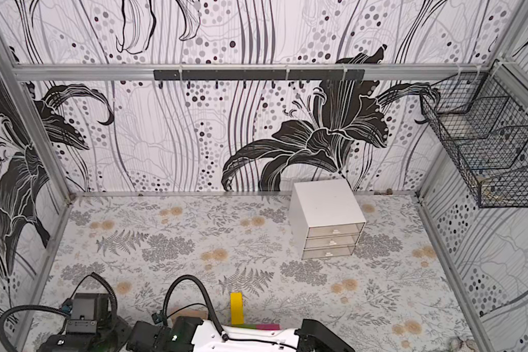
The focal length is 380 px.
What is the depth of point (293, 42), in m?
0.904
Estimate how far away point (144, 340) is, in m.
0.681
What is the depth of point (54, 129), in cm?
108.2
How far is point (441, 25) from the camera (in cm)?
87.4
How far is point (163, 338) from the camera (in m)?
0.689
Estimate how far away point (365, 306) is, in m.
0.981
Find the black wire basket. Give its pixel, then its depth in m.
(506, 140), 0.904 m
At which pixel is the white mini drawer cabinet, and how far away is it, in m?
(327, 221), 0.988 m
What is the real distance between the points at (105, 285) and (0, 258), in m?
0.408
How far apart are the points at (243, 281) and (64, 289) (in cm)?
48.4
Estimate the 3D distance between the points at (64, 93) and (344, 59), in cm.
73.3
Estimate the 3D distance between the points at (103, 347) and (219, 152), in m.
0.712
